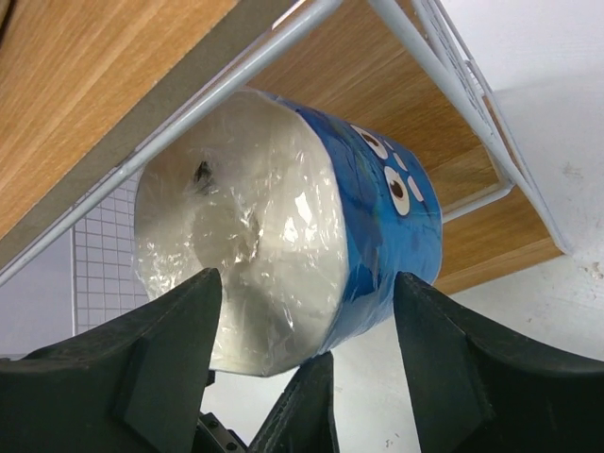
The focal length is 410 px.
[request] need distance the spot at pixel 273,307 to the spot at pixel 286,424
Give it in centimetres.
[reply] Around 5.2 cm, point to point.
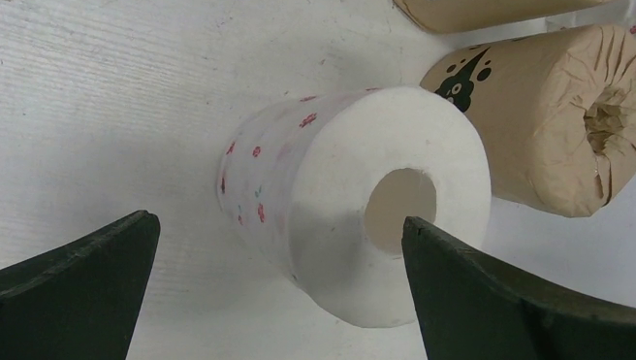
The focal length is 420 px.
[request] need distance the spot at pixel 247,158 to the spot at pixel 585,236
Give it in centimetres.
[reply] Around 38.6 cm, point to point.
